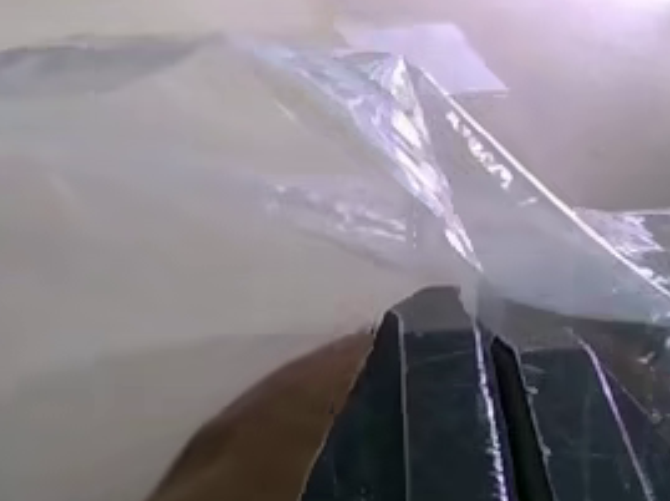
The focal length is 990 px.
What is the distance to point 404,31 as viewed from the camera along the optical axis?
363 millimetres

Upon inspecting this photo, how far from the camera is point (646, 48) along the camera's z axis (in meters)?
0.419

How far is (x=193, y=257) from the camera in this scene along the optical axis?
222mm

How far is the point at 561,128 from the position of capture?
0.348 m

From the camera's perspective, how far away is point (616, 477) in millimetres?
69

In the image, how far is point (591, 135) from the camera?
1.152 ft
